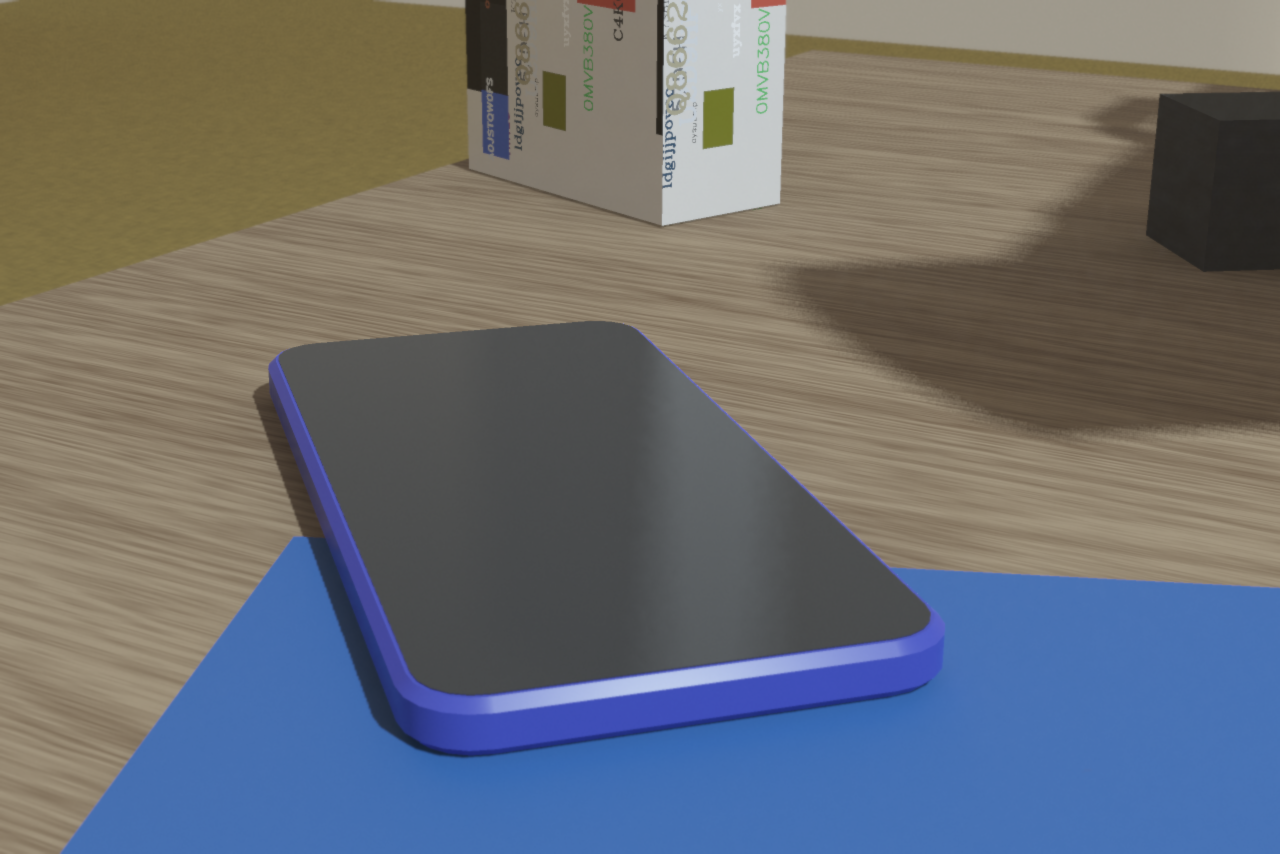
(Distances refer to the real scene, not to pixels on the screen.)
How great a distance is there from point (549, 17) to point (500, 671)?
0.311m

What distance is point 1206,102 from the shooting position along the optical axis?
18.49 inches

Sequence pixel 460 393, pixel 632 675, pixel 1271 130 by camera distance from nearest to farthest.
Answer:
pixel 632 675
pixel 460 393
pixel 1271 130

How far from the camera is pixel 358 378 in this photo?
0.349m

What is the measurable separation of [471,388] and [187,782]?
0.419 feet

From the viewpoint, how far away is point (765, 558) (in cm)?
27.3

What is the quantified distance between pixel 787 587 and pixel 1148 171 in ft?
1.136

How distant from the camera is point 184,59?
465.4 centimetres

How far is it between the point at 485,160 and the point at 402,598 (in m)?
0.312

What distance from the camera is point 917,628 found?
25.1 centimetres

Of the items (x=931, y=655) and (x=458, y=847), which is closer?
(x=458, y=847)

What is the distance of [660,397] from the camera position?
0.340 metres

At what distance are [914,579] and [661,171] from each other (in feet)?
0.747

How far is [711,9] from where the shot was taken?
1.601 ft

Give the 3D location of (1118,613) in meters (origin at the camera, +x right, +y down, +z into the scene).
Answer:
(0.069, 0.027, 0.275)

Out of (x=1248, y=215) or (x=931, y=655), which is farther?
(x=1248, y=215)

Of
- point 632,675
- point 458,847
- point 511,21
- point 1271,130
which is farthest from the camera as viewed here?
point 511,21

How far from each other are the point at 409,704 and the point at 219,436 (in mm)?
125

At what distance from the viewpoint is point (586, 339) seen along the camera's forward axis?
1.223 ft

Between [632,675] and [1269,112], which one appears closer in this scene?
[632,675]

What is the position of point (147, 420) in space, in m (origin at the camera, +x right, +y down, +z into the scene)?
(-0.092, -0.001, 0.354)

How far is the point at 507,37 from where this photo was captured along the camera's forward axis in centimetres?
53.3

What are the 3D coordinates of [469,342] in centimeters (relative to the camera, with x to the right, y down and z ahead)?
(-3.3, -1.6, 37.1)
